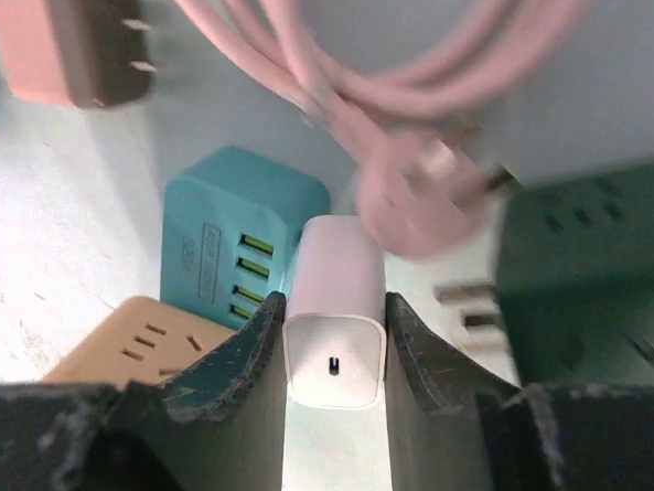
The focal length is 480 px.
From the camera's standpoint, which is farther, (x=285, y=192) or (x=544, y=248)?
(x=285, y=192)

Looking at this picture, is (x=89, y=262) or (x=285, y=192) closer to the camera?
(x=285, y=192)

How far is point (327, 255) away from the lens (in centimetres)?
13.3

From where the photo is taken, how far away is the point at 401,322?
0.371 feet

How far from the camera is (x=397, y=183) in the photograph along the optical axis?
0.408 feet

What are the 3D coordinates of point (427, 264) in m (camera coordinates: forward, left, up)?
(0.169, -0.036, -0.007)

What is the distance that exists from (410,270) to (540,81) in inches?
2.97

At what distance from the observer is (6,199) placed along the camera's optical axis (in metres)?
0.243

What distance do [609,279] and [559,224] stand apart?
19mm

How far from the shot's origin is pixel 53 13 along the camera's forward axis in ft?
0.486

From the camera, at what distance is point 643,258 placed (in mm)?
89

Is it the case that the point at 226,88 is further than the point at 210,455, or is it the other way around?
the point at 226,88

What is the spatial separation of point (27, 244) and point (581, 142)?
263mm

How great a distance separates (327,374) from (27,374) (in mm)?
282

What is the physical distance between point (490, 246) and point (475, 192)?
0.110ft

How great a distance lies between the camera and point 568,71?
0.126m

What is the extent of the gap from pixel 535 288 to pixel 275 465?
0.243 feet

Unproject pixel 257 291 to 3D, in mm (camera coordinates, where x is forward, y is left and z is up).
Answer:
(164, 24, -16)

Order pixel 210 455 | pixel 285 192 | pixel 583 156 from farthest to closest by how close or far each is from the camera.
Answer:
pixel 285 192 > pixel 583 156 > pixel 210 455

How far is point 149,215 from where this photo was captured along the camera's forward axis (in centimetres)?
21.0

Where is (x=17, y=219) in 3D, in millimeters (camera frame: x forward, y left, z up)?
(247, 160, 14)

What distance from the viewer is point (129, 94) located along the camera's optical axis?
0.552 ft

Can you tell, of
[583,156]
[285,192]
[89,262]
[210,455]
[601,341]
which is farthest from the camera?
[89,262]
